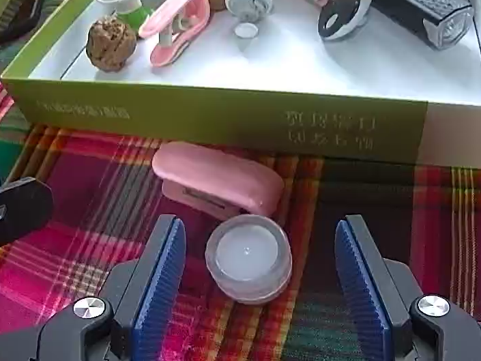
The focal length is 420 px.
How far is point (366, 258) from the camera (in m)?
0.094
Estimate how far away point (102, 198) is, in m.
0.174
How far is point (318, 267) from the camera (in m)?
0.138
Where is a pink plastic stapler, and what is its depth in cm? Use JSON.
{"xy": [217, 184], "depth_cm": 14.3}
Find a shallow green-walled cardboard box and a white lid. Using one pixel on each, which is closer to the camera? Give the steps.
Shallow green-walled cardboard box: at (259, 114), depth ≈ 15.7 cm
White lid: at (248, 257), depth ≈ 12.6 cm
Depths: 12.6 < 15.7
Answer: white lid
